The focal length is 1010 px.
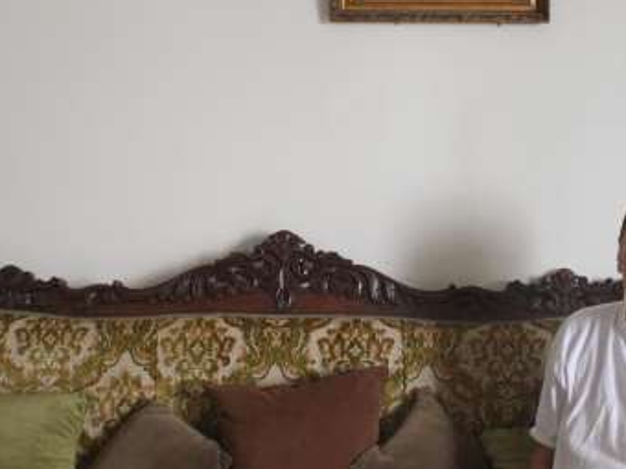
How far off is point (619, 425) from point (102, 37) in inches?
66.9

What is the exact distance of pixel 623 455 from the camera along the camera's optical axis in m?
2.02

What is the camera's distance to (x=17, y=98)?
111 inches

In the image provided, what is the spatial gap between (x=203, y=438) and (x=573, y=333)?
3.08 feet

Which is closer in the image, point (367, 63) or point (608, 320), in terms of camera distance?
point (608, 320)

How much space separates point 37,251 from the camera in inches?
113

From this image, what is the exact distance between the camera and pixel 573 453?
6.82 feet

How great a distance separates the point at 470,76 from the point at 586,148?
1.23 ft

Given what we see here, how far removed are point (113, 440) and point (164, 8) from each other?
1.17m

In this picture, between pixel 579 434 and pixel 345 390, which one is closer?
pixel 579 434

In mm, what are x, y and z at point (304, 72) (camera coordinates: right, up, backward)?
(-23, 448, -2776)

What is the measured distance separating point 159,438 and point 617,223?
1.35 m

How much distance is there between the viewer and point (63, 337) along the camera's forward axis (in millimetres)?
2679

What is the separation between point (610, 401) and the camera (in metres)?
2.07

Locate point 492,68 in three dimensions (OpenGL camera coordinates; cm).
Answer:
(49, 45, -275)

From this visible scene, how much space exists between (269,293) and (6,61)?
99 cm

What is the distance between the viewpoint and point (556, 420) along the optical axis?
2.18m

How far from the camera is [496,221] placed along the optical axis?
2787mm

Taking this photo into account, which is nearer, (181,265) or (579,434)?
(579,434)

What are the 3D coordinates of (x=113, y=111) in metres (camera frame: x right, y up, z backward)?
(-0.56, 0.35, -2.82)

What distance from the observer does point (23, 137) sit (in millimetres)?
2842
